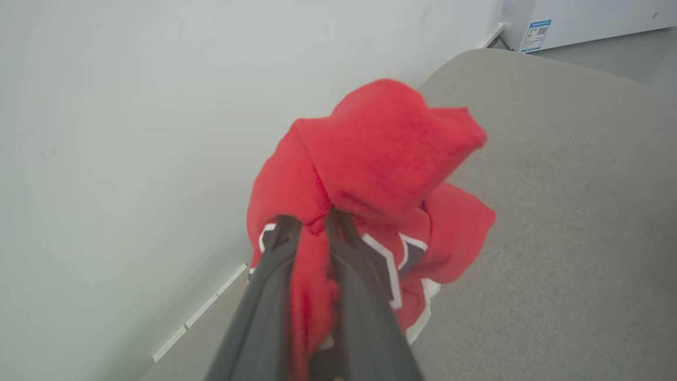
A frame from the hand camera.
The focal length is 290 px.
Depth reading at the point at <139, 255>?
Its depth is about 0.454 m.
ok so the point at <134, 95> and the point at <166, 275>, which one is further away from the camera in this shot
The point at <166, 275> is the more distant one.
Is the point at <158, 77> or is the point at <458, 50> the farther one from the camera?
That would be the point at <458, 50>.
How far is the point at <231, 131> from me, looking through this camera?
0.461 m or so.
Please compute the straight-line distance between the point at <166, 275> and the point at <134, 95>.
Straight line: 0.332 m.
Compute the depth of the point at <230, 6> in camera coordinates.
The depth is 0.365 m.
